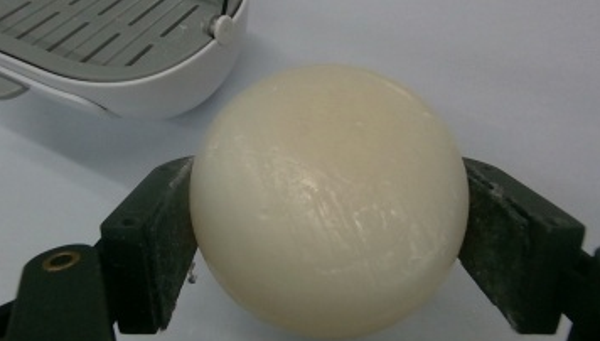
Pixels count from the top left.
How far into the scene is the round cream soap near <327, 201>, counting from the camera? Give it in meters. 0.072 m
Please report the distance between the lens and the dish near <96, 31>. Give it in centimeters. 14.6 cm
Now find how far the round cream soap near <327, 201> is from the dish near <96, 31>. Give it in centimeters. 13.1 cm
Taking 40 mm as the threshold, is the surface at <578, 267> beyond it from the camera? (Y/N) Y
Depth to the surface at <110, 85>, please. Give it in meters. 0.115 m
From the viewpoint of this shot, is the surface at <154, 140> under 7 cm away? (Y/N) N
